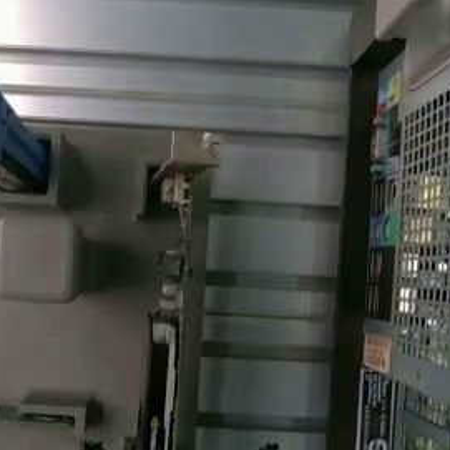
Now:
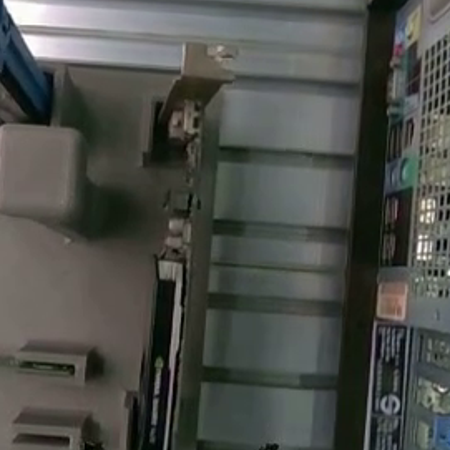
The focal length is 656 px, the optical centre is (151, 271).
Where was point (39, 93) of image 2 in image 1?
[36, 163]
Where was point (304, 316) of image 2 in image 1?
[294, 362]
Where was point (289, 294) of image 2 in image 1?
[280, 341]
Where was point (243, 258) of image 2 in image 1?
[235, 307]
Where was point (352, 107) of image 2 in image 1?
[338, 160]
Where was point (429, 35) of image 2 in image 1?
[408, 102]
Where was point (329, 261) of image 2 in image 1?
[318, 309]
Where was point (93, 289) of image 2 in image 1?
[92, 340]
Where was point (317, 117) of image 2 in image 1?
[305, 169]
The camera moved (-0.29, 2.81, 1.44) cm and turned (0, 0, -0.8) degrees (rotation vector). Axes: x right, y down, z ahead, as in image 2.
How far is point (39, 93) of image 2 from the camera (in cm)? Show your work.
Same point in image 1: (36, 163)
Lens distortion: small
With the camera's turn undone = (36, 163) rotated by (0, 0, 0.8) degrees = (38, 161)
Shift in y = 161 − 93 = 68 px
Pixels from centre = 161 − 271 = -110 px
Depth = (focal length × move down − pixels from centre × move ahead) ÷ shift = (656 × 2.81 − (-110) × 1.44) ÷ 68 = (1843.36 − (-158.4)) ÷ 68 = 2001.76 ÷ 68 = 29.4 cm
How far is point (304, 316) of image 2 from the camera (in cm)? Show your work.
Same point in image 1: (294, 362)
Lens distortion: small
With the camera's turn undone = (294, 362) rotated by (0, 0, 0.8) degrees = (293, 364)
Shift in y = 364 − 316 = 48 px
Pixels from centre = 364 − 271 = 93 px
Depth = (focal length × move down − pixels from centre × move ahead) ÷ shift = (656 × 2.81 − 93 × 1.44) ÷ 48 = (1843.36 − 133.92) ÷ 48 = 1709.44 ÷ 48 = 35.6 cm
